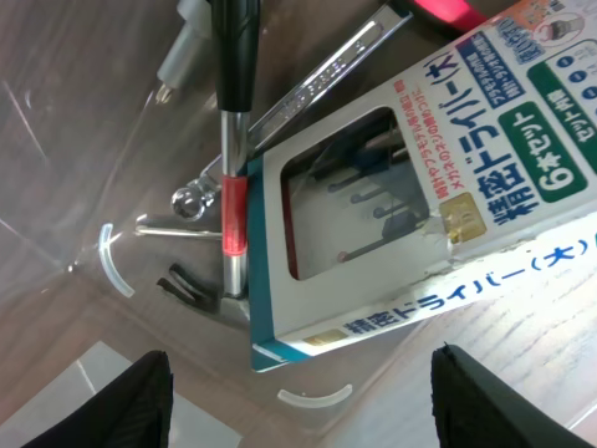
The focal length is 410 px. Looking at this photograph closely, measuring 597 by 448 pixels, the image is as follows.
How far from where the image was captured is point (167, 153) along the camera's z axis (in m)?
0.185

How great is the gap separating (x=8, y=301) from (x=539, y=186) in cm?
26.0

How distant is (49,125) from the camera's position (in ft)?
0.634

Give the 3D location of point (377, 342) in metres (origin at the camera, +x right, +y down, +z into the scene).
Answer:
(0.038, 0.056, 0.189)

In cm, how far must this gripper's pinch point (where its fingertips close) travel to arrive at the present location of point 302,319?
2.1

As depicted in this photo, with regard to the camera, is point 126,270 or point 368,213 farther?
point 126,270

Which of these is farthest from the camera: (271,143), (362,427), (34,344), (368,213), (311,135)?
(34,344)

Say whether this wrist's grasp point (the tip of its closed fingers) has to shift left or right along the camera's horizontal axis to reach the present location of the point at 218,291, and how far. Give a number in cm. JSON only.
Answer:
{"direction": "left", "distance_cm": 4.2}

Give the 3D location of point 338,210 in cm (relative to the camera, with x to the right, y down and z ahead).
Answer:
(1.4, -0.4, 13.4)

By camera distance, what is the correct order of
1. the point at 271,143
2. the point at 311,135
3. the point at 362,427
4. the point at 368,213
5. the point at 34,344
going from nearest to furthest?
the point at 368,213
the point at 311,135
the point at 271,143
the point at 362,427
the point at 34,344

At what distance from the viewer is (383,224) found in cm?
11.8

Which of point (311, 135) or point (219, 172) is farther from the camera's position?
point (219, 172)

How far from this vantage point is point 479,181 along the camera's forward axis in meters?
0.100

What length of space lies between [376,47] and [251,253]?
0.093 meters

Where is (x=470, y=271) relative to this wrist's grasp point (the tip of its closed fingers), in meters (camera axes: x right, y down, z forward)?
(0.038, -0.022, 0.001)

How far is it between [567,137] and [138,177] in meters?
0.169

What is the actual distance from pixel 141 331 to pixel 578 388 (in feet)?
0.703

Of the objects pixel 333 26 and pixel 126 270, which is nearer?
pixel 333 26

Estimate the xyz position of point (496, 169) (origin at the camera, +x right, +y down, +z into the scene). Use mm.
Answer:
(50, -14, 99)

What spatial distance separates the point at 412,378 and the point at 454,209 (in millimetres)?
120

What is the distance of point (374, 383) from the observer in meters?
0.195

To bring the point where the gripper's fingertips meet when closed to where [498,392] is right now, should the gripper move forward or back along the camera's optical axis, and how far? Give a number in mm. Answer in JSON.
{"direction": "back", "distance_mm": 22}

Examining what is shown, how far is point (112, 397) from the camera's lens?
7.1 centimetres

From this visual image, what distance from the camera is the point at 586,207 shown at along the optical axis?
8.5 centimetres

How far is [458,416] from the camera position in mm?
79

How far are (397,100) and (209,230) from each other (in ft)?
0.344

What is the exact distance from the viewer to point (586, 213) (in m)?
0.084
